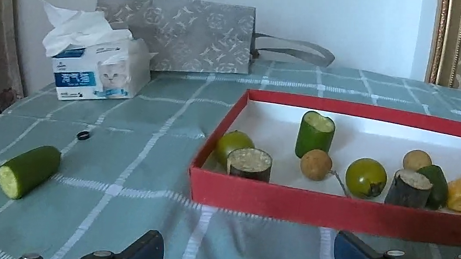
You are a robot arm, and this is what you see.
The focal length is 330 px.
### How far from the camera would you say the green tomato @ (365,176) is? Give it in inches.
10.2 inches

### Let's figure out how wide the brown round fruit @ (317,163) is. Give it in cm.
2.7 centimeters

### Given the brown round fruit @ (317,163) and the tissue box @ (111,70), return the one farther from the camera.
the tissue box

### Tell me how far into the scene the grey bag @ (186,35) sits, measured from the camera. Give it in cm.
52.2 centimeters

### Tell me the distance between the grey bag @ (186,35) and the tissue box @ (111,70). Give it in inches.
6.3 inches

